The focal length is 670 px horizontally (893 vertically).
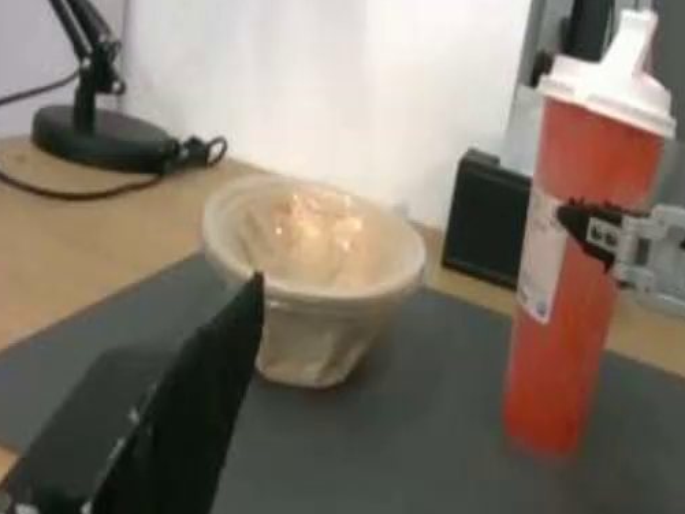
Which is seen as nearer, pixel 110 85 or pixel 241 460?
pixel 241 460

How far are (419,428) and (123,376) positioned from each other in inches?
13.25

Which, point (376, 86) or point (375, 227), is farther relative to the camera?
point (376, 86)

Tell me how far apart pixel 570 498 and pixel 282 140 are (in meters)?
0.630

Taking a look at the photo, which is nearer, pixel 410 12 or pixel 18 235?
pixel 18 235

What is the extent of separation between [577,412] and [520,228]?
0.299m

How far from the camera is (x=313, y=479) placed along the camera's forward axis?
35.3 centimetres

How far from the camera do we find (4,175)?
63.2cm

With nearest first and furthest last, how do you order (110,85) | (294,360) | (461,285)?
(294,360)
(461,285)
(110,85)

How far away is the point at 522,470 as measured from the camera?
393 mm

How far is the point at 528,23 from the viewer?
819mm

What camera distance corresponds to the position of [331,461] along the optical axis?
37.1 centimetres

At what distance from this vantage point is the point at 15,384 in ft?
1.243

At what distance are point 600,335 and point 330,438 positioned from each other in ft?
0.580

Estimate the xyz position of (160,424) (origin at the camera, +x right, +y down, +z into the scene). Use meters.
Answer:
(-0.024, 0.017, 0.095)

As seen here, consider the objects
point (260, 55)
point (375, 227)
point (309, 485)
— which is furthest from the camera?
point (260, 55)

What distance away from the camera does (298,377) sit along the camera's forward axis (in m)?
0.421

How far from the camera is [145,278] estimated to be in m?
0.527

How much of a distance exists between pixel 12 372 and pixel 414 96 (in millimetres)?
581

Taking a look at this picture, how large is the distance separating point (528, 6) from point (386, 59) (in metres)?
0.187

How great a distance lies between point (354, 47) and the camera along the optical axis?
2.878 ft

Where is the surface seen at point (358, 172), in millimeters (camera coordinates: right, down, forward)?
(24, -83, 897)

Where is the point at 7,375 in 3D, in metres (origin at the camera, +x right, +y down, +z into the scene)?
(-0.175, 0.048, 0.385)
